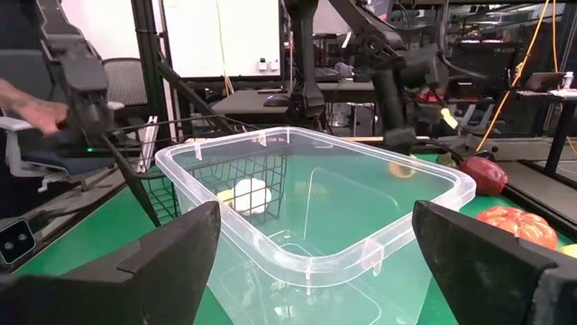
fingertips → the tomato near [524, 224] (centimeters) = 34
